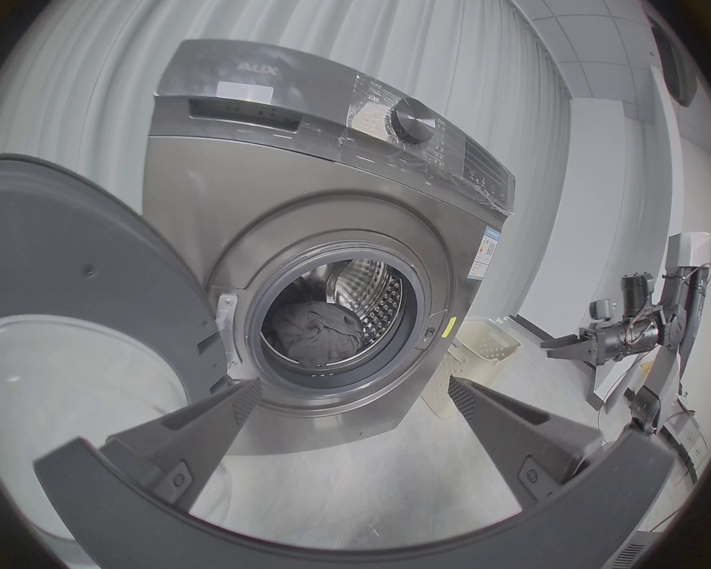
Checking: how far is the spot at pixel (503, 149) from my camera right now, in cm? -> 91.3 cm
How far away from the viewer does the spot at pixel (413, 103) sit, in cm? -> 19.3 cm
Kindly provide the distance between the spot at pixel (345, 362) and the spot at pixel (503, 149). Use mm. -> 1458 mm
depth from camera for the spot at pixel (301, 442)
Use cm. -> 44.8 cm
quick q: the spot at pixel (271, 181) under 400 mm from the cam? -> Yep
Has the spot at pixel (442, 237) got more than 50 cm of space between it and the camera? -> Nope
